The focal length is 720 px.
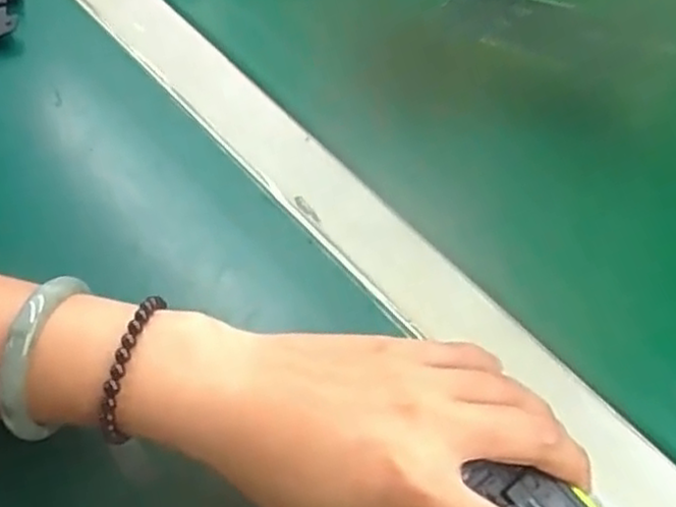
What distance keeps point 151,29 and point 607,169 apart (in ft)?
0.928

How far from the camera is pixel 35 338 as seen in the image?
0.847 ft

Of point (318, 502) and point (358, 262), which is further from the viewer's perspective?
point (358, 262)

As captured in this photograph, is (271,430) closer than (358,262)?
Yes

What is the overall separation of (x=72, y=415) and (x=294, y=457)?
8.2cm

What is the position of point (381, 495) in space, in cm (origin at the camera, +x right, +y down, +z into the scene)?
(1.2, 7.8, 24.9)

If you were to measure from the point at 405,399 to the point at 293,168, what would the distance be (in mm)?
173

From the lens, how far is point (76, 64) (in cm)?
40.8

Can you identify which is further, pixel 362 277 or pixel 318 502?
pixel 362 277

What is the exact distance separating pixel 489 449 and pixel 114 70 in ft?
0.937

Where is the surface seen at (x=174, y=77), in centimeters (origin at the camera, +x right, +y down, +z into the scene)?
(-9.9, -10.6, 42.0)

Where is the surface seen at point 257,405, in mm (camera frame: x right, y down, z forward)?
(-29, 52, 255)

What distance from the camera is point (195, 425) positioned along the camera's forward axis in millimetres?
254

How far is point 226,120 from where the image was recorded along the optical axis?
410 millimetres

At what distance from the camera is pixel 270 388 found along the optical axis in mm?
259

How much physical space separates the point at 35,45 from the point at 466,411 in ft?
1.072

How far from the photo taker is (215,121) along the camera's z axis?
1.345 feet

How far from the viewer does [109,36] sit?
42.2 centimetres

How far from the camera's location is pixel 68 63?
1.342 ft

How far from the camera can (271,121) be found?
0.412m

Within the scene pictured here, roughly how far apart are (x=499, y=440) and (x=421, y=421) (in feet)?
0.094
